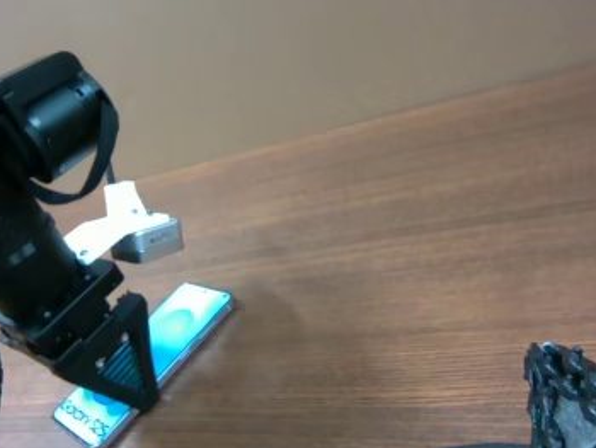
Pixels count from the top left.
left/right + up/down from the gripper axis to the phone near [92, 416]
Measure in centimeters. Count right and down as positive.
(-12.0, 23.9)
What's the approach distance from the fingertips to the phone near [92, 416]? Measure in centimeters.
19.7
